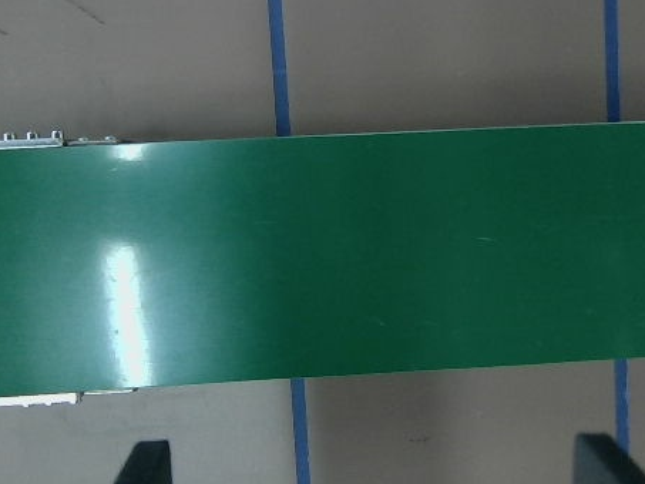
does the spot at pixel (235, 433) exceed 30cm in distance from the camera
yes

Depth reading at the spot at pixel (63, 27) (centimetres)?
approximately 45.1cm

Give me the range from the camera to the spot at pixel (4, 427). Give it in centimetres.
approximately 47.6cm

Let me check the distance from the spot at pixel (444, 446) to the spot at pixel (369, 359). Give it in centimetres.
approximately 12.9cm

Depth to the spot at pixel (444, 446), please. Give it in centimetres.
approximately 49.6cm

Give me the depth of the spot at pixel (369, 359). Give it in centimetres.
approximately 41.3cm

